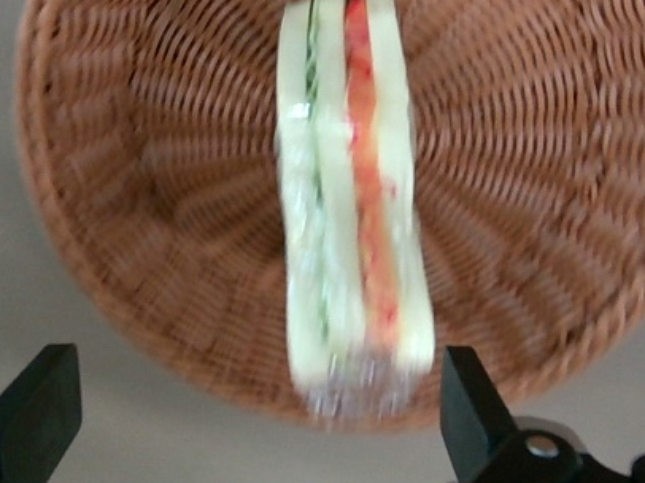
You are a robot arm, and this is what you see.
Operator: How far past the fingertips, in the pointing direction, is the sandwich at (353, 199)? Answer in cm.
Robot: 5.9 cm.
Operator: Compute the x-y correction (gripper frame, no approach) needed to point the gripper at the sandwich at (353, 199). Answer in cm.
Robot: Shift 2.7 cm right and 2.8 cm up.
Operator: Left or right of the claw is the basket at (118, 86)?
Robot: Left, that's it.
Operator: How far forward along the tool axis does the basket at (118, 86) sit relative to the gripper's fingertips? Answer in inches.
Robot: 5.5 in.
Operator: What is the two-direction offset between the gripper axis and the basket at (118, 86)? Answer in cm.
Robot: It's 7.8 cm left and 6.4 cm up in the gripper's frame.
